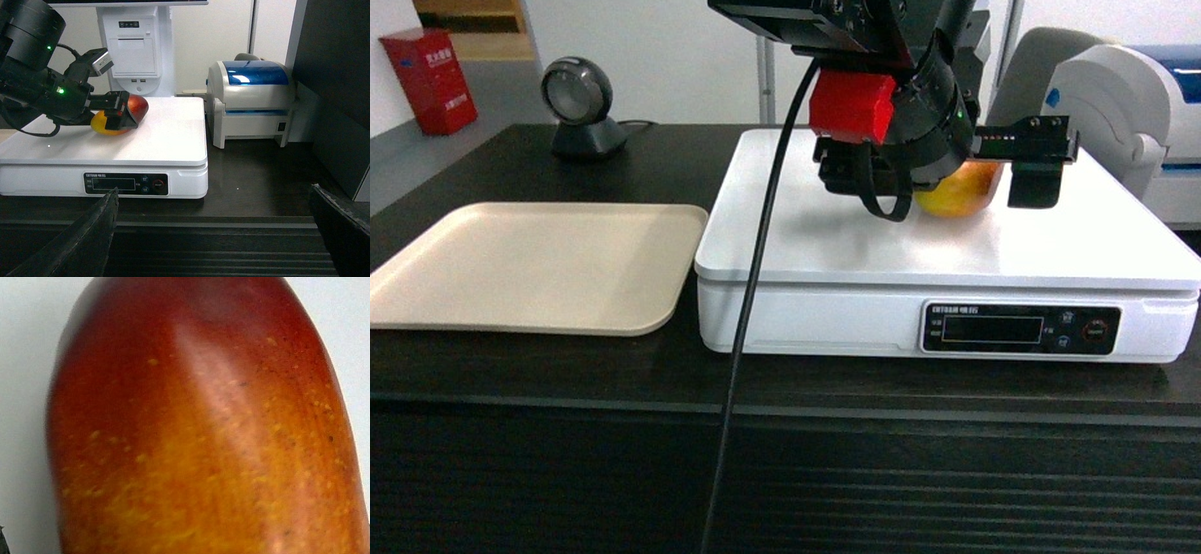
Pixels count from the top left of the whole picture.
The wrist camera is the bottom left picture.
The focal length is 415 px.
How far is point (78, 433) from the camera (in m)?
0.07
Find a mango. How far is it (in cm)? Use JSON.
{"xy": [212, 480], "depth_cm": 6.2}
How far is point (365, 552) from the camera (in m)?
0.07
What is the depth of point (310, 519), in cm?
6.4
